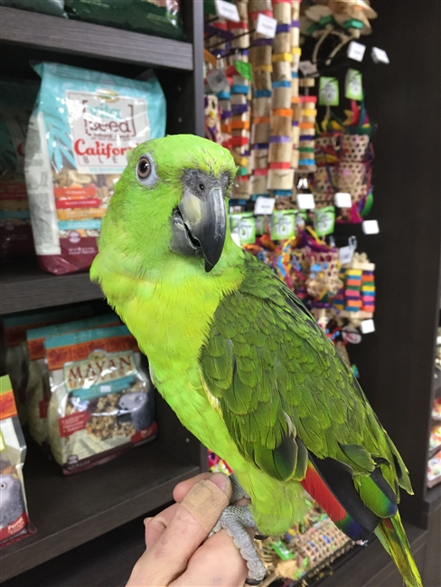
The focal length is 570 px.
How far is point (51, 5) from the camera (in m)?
0.68
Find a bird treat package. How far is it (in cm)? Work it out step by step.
Pixel: (81, 155)
Opposite edges: (47, 269), (107, 74)
Apparent size = sqrt((107 - 47)^2 + (269 - 74)^2) = 204 px
Actual size ≈ 27.0 cm
Distance from the camera = focal length * actual size / apparent size = 570 * 27.0 / 204 = 75.4 cm
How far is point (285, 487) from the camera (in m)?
0.67
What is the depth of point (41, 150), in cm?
73.3
